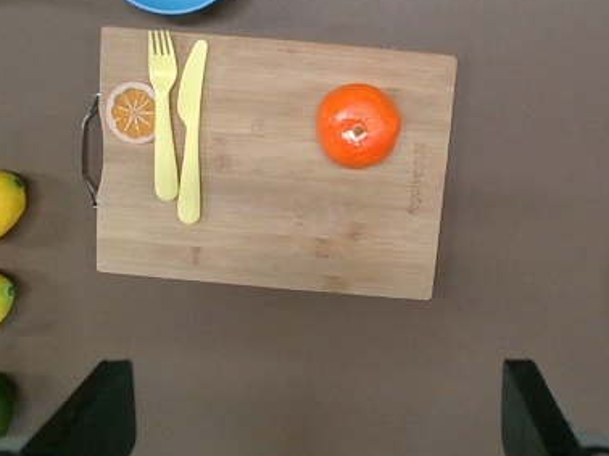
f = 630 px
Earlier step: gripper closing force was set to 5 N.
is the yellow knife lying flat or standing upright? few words lying flat
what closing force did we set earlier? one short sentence The closing force was set to 5 N.
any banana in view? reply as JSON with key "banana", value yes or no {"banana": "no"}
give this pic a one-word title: Kitchen
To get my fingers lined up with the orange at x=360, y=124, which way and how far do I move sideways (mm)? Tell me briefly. Best guess: 10 mm right.
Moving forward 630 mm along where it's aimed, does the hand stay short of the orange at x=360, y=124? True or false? false
